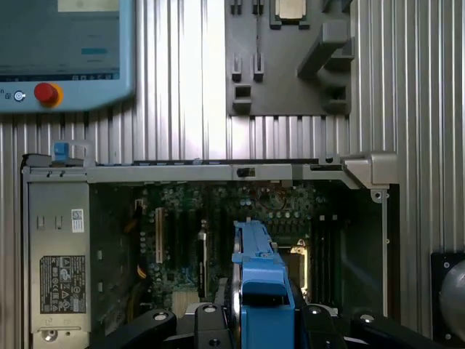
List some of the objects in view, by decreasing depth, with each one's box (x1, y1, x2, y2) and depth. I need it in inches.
- green circuit board: [136, 182, 330, 313]; 18.1 in
- round metal object: [41, 330, 58, 342]; 12.4 in
- round metal object: [309, 306, 321, 315]; 3.8 in
- round metal object: [153, 313, 168, 321]; 3.7 in
- round metal object: [360, 314, 374, 323]; 3.7 in

